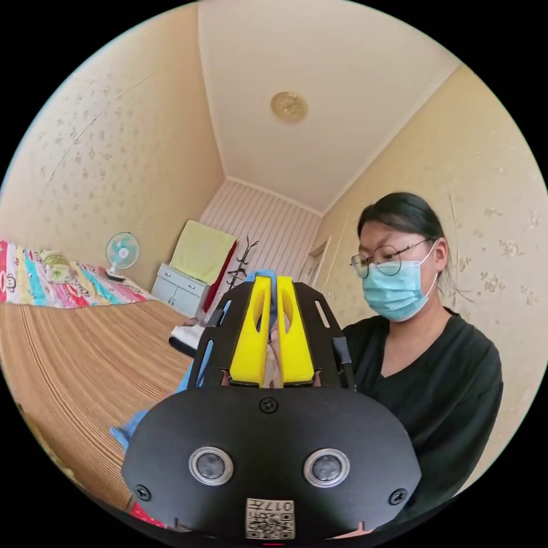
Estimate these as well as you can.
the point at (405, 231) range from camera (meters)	0.22
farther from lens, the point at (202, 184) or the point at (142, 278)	point at (202, 184)
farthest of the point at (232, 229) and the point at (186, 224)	point at (232, 229)
